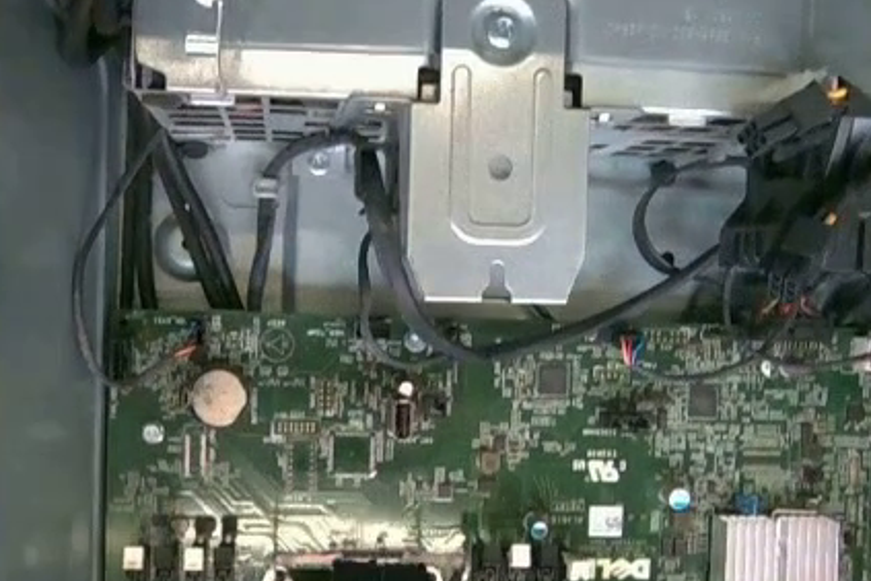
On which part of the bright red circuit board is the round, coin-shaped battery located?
The board is green; upper left part
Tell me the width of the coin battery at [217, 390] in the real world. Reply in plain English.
Around 0.8in across.
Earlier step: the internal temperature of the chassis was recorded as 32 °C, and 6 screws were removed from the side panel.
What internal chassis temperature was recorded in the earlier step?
The recorded internal chassis temperature was 32 °C.
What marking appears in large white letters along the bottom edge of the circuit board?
A DELL brand name
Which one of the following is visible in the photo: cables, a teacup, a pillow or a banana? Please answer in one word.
Cables
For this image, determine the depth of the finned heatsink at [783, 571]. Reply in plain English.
It's about 12.0in away.
